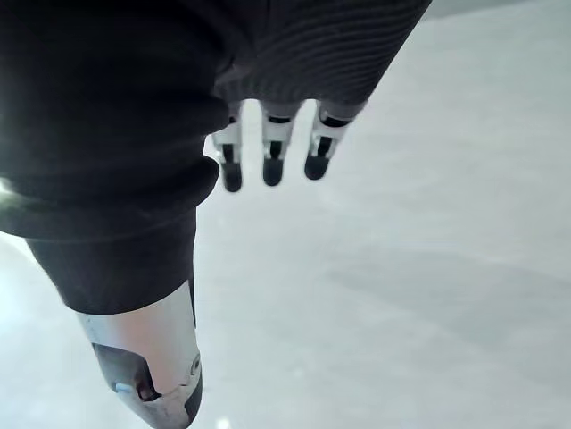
viewer distance to the point at (26,209)	2 in
the point at (532,341) / the point at (149,232) distance	7 in
the point at (219,128) distance from lens	2 in
the point at (532,341) depth (from camera)	5 in
estimated 3D distance, the point at (430,390) to the point at (219,128)	6 in
the point at (430,390) z distance from camera	5 in
the point at (26,209) to the point at (316,48) dist	3 in
